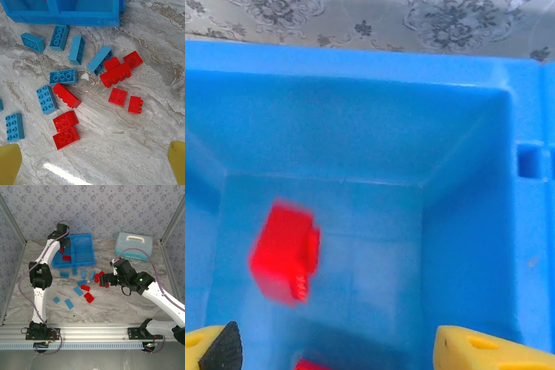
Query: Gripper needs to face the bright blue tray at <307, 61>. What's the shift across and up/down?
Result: Left: 0.01 m, up: 0.07 m.
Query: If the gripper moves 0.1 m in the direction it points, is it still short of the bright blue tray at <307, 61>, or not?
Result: No.
